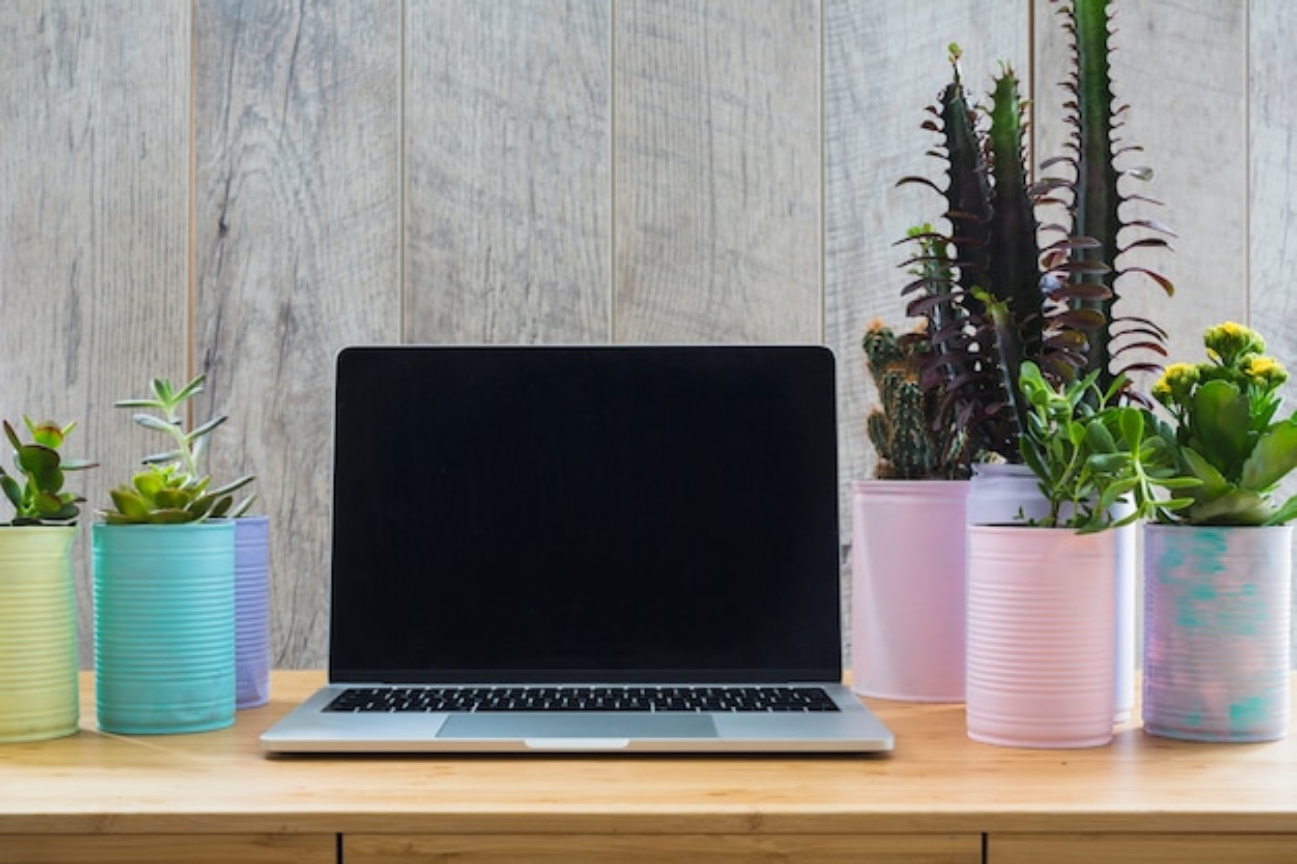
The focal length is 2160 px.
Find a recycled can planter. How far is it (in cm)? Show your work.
Position in the image: (1030, 504)
Endpoints: (993, 463), (1134, 705)
Size in pixels = √((1134 - 993)² + (705 - 463)²) = 280 px
True size ≈ 15.2 cm
Depth = focal length · true size / size in pixels = 2160 · 15.2 / 280 = 117.3 cm
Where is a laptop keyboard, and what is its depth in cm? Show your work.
Position in the image: (587, 699)
Endpoints: (330, 703), (831, 699)
Size in pixels = √((831 - 330)² + (703 - 699)²) = 501 px
True size ≈ 27.1 cm
Depth = focal length · true size / size in pixels = 2160 · 27.1 / 501 = 116.8 cm
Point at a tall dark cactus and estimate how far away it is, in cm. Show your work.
Position in the image: (993, 270)
Endpoints: (952, 46), (1005, 456)
Size in pixels = √((1005 - 952)² + (456 - 46)²) = 413 px
True size ≈ 23.2 cm
Depth = focal length · true size / size in pixels = 2160 · 23.2 / 413 = 121.3 cm
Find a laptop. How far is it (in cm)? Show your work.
Position in the image: (585, 552)
Endpoints: (336, 558), (833, 545)
Size in pixels = √((833 - 336)² + (558 - 545)²) = 497 px
True size ≈ 28.2 cm
Depth = focal length · true size / size in pixels = 2160 · 28.2 / 497 = 122.6 cm
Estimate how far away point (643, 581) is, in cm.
122.3
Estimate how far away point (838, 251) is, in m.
1.569
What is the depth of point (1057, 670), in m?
1.099
